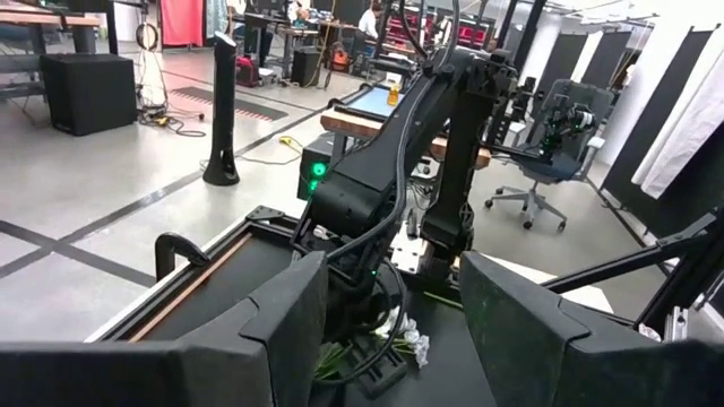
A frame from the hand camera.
What's the length of the vector from the point at (x=523, y=191) to the point at (x=257, y=149), in feet? Return JSON. Answer: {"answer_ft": 8.0}
Quick one: the point at (x=60, y=61) or the point at (x=179, y=33), which is farther out from the camera? Return JSON. Answer: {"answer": "point at (x=179, y=33)"}
The point at (x=371, y=103) or the point at (x=257, y=149), which one's closer? Return JSON. Answer: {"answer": "point at (x=371, y=103)"}
